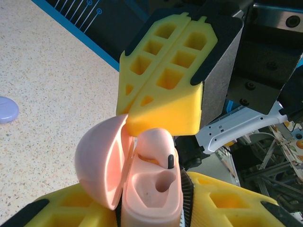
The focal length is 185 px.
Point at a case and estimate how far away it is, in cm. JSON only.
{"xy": [151, 194], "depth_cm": 6.3}
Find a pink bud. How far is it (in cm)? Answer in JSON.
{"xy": [156, 144], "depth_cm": 7.5}
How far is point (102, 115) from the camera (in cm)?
48.5
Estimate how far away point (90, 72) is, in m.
0.541
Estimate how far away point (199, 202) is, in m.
0.064
